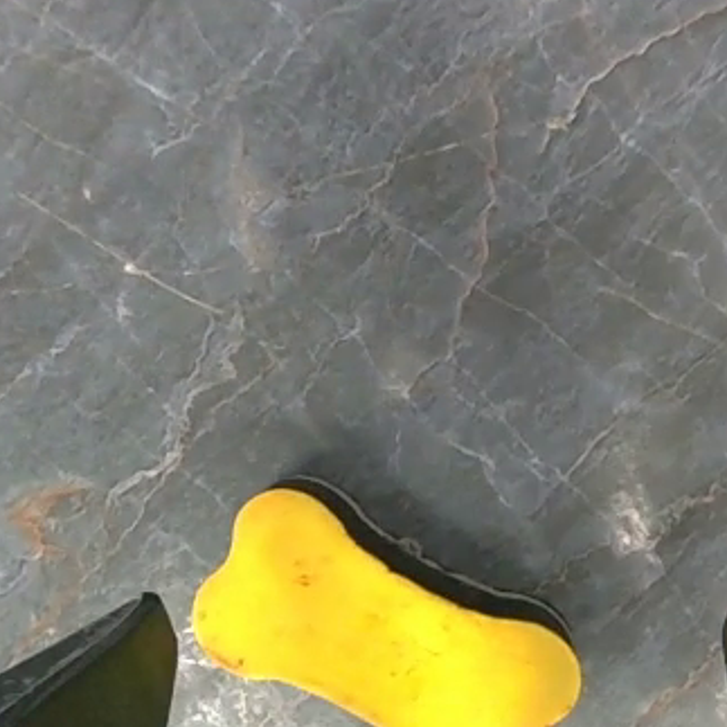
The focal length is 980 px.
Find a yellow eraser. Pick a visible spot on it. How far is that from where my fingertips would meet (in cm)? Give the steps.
Where the fingertips would meet: at (448, 619), depth ≈ 15.0 cm
Yellow eraser: at (440, 658), depth ≈ 18.0 cm
Forward = object depth - fingertip depth = 18.0 - 15.0 = 3.0 cm
Right of the fingertips ≈ -0.2 cm
Down from the fingertips ≈ 1.1 cm
Total distance = √(forward² + right² + down²) = √(3.0² + (-0.2)² + 1.1²) = 3.2 cm
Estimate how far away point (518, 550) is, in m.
0.20
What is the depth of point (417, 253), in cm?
18.9
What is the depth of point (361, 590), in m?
0.18
